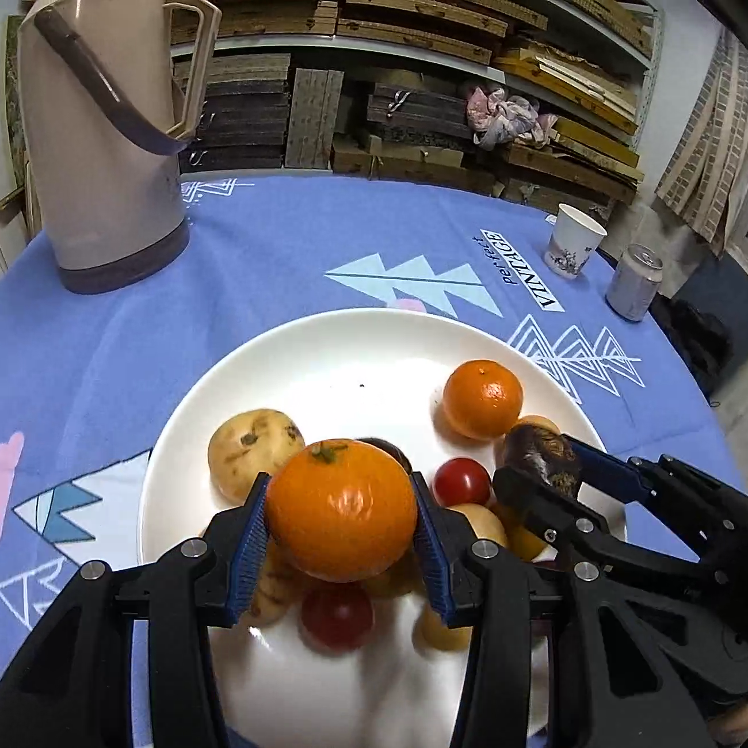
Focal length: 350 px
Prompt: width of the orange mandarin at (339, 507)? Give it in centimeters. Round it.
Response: 4 cm

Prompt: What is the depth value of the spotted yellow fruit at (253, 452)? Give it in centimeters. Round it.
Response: 15 cm

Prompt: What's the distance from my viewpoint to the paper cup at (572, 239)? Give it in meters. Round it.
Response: 0.34 m

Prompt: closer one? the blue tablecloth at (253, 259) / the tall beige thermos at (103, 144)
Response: the tall beige thermos

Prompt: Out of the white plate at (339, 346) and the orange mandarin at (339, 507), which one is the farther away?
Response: the white plate

